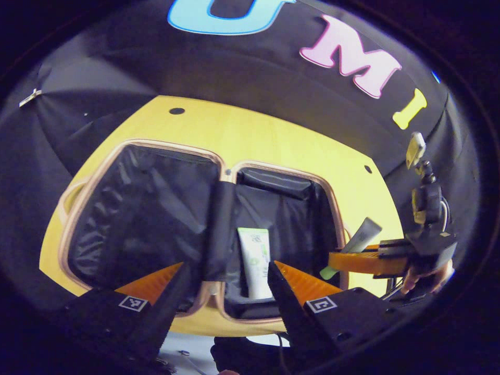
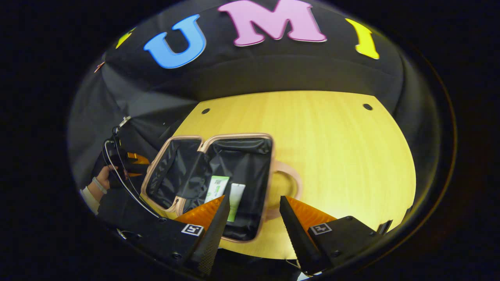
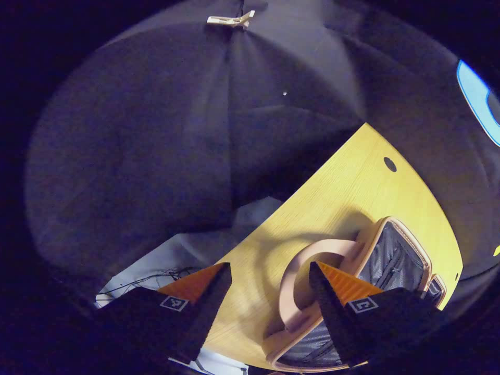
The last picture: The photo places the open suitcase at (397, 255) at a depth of 15.6 cm.
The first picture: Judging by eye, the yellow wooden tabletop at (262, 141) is 50.3 cm from the camera.
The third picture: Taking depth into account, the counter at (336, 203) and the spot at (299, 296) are 18.8 cm apart.
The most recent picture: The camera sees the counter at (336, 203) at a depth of 26.6 cm.
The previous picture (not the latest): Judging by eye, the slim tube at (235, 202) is 28.6 cm from the camera.
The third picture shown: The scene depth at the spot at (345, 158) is 32.9 cm.
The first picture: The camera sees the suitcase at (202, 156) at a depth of 30.9 cm.
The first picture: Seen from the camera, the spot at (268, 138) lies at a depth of 52.0 cm.
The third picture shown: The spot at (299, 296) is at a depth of 17.4 cm.
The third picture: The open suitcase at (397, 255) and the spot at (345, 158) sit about 26.1 cm from each other.
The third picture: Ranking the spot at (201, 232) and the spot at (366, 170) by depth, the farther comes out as the spot at (201, 232).
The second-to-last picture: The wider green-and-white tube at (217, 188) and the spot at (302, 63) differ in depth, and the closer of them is the wider green-and-white tube at (217, 188).
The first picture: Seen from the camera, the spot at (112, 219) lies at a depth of 21.2 cm.
